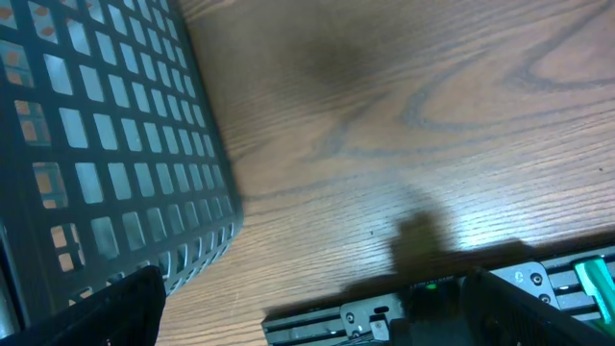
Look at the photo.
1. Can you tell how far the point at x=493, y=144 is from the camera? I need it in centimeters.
That's 31.7 centimeters.
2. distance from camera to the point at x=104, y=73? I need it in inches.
About 8.8 inches from the camera.
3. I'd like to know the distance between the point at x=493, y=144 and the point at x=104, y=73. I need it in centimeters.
I get 35.2 centimeters.
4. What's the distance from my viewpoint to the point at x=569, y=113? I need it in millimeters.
299 millimeters.
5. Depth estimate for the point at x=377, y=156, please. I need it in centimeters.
Roughly 34.8 centimeters from the viewpoint.
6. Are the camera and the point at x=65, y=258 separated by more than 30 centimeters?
no
